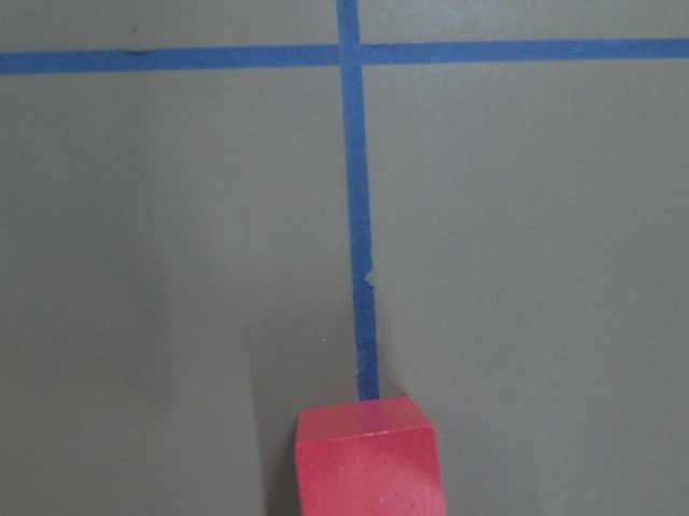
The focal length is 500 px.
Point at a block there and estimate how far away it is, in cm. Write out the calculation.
Location: (367, 454)
Opposite edges: (297, 470), (437, 454)
Size in the image = √((437 - 297)² + (470 - 454)²) = 141 px
Physical size ≈ 5.0 cm
Depth = focal length × physical size / size in the image = 500 × 5.0 / 141 = 17.7 cm
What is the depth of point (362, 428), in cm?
18.4
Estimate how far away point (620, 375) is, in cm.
23.1
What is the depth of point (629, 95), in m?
0.238
